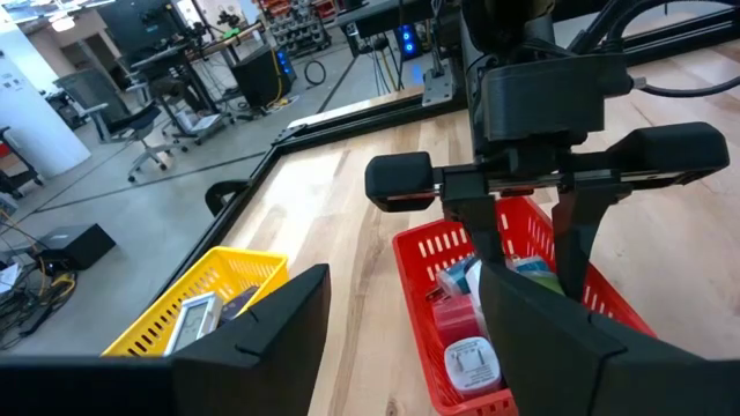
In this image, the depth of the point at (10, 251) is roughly 286.2cm.
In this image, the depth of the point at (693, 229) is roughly 27.8cm.
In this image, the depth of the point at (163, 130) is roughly 412.6cm.
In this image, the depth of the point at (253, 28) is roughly 475.8cm.
